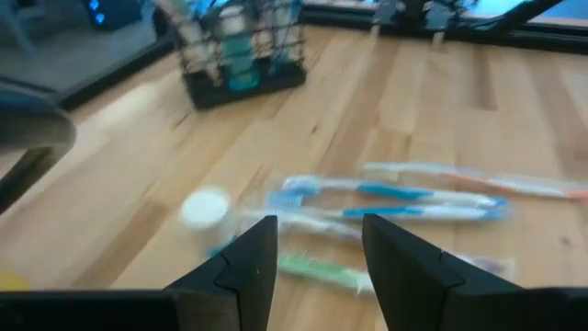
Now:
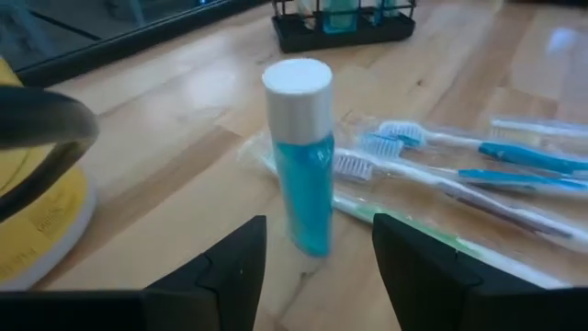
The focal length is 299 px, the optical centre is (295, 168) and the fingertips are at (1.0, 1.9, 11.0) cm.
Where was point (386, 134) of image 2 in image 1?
[289, 189]
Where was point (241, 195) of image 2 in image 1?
[179, 267]
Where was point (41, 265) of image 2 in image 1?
out of view
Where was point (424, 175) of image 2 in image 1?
[318, 221]
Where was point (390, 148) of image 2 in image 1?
[292, 202]
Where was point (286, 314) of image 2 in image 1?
out of view
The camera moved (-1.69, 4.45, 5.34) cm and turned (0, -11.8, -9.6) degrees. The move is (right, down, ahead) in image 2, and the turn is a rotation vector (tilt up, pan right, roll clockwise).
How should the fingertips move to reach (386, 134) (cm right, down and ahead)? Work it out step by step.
Same point in image 1: (289, 189)
Lens distortion: small
Without the rotation = (289, 189) rotated by (0, 11.8, 9.6) degrees = (347, 193)
Parallax in y = 193 - 134 = 59 px
Pixels from centre = 193 - 168 = 25 px
Depth = (focal length · move down - pixels from centre · move ahead) / parallax = (299 · 4.45 - 25 · 5.34) / 59 = (1330.55 - 133.5) / 59 = 1197.05 / 59 = 20.3 cm
Right of the camera = (x - centre x) · depth / focal length = (386 - 295) · 20.3 / 299 = 6.2 cm
Down from the camera = (y - centre y) · depth / focal length = (134 - 168) · 20.3 / 299 = -2.3 cm
Offset = (right, down, depth) - fingertips = (6.2, -2.3, 20.3) - (1.0, 1.9, 11.0) = (5.2, -4.2, 9.3) cm
Between the fingers? no
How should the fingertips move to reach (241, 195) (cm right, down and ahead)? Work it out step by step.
Same point in image 1: (179, 267)
Lens distortion: small
Without the rotation = (179, 267) rotated by (0, 11.8, 9.6) degrees = (232, 247)
Parallax in y = 247 - 195 = 52 px
Pixels from centre = 247 - 168 = 79 px
Depth = (focal length · move down - pixels from centre · move ahead) / parallax = (299 · 4.45 - 79 · 5.34) / 52 = (1330.55 - 421.86) / 52 = 908.69 / 52 = 17.5 cm
Right of the camera = (x - centre x) · depth / focal length = (241 - 295) · 17.5 / 299 = -3.2 cm
Down from the camera = (y - centre y) · depth / focal length = (195 - 168) · 17.5 / 299 = 1.6 cm
Offset = (right, down, depth) - fingertips = (-3.2, 1.6, 17.5) - (1.0, 1.9, 11.0) = (-4.2, -0.3, 6.5) cm
Between the fingers? no
